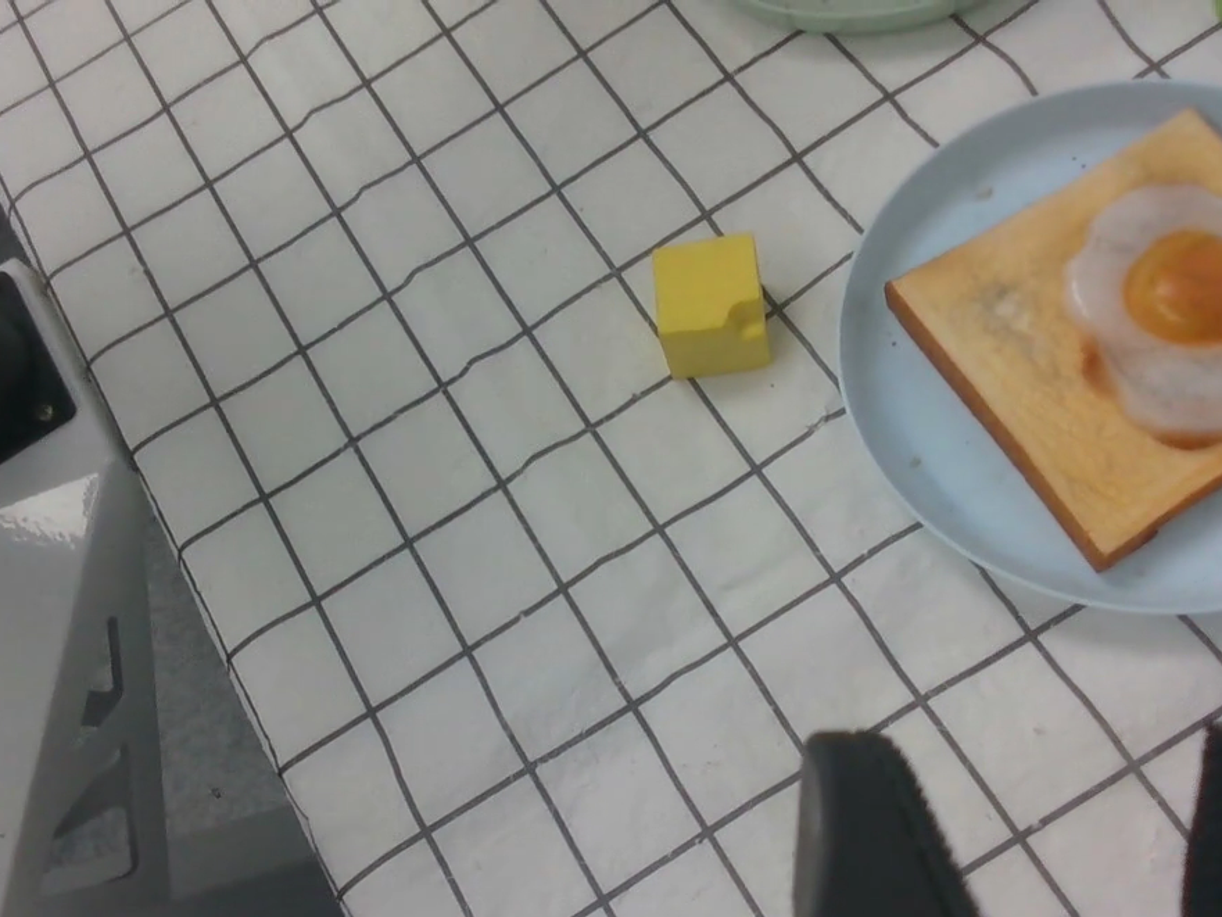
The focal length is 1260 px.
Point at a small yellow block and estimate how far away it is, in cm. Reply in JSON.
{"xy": [709, 272], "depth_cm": 42.9}
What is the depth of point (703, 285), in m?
0.43
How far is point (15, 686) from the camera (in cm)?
49.7
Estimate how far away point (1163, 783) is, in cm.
37.3
